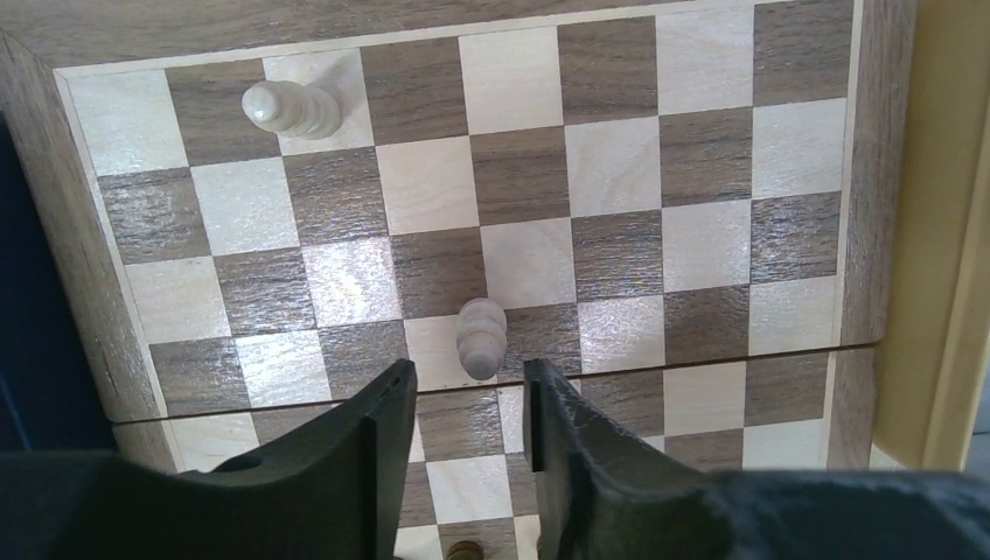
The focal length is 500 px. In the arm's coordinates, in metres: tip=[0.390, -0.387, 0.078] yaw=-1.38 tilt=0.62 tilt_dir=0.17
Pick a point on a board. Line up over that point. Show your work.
Board: pixel (699, 246)
Where the gripper would land: (476, 369)
Offset right in the picture ≈ 0.076 m
Offset up in the picture ≈ 0.032 m
Picture right, in the arm's axes = (cos(yaw), sin(yaw)) = (cos(-1.38), sin(-1.38)) = (0.190, -0.982)
Picture up, in the arm's axes = (-sin(yaw), cos(yaw)) = (0.982, 0.190)
Move = offset right · picture right + offset up · picture up = 0.076 · (0.190, -0.982) + 0.032 · (0.982, 0.190) = (0.046, -0.069) m
Target = tip + move = (0.390, -0.387) + (0.046, -0.069) = (0.436, -0.456) m
Length of the move = √(0.046² + (-0.069)²) = 0.083 m
Lined up before the move (within 0.02 m)? 0.083 ≥ 0.02, so no
